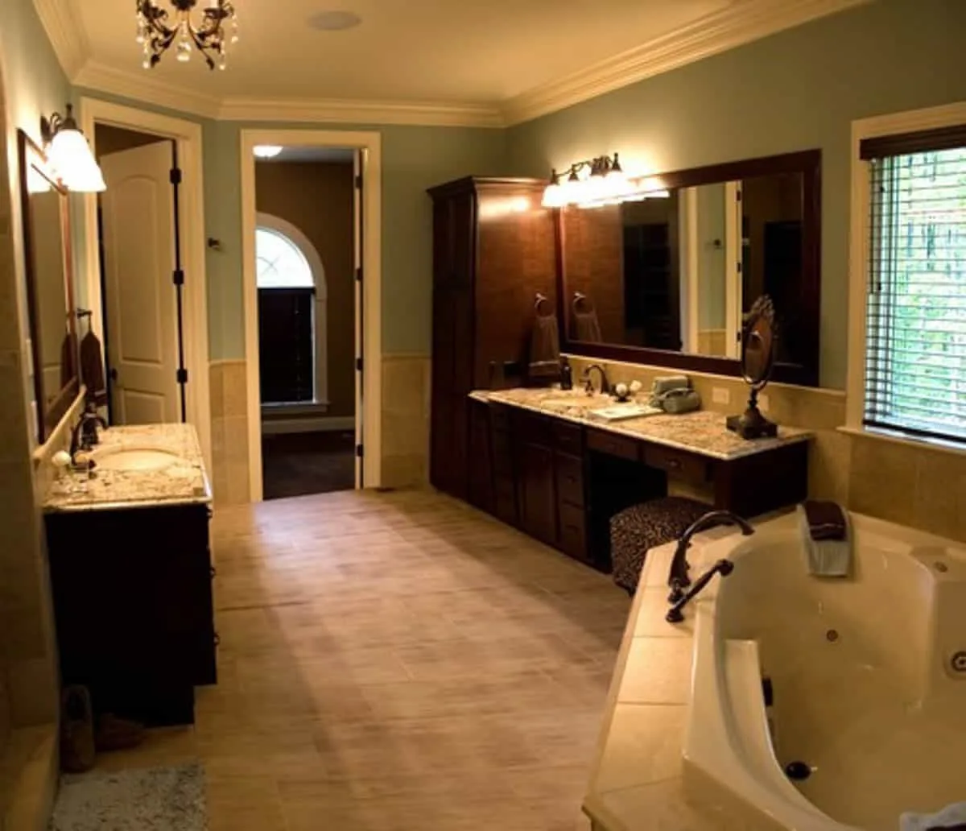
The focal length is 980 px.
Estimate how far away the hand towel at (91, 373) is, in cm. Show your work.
Edge pixels: (88, 330), (96, 407)
Real size across the line of sight ≈ 35.0 cm
Size in the image = √((96 - 88)² + (407 - 330)²) = 77 px
Depth = focal length · real size / size in the image = 980 · 35.0 / 77 = 445.5 cm
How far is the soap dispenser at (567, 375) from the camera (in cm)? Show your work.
Edge pixels: (564, 357), (566, 390)
Real size across the line of sight ≈ 19.4 cm
Size in the image = √((566 - 564)² + (390 - 357)²) = 33 px
Depth = focal length · real size / size in the image = 980 · 19.4 / 33 = 576.1 cm
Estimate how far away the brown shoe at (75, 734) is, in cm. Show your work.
Edge pixels: (74, 684), (78, 772)
Real size across the line of sight ≈ 26.5 cm
Size in the image = √((78 - 74)² + (772 - 684)²) = 88 px
Depth = focal length · real size / size in the image = 980 · 26.5 / 88 = 295.1 cm
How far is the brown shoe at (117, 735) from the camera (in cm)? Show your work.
Edge pixels: (94, 733), (145, 733)
Real size across the line of sight ≈ 15.7 cm
Size in the image = 145 - 94 = 51 px
Depth = focal length · real size / size in the image = 980 · 15.7 / 51 = 301.7 cm
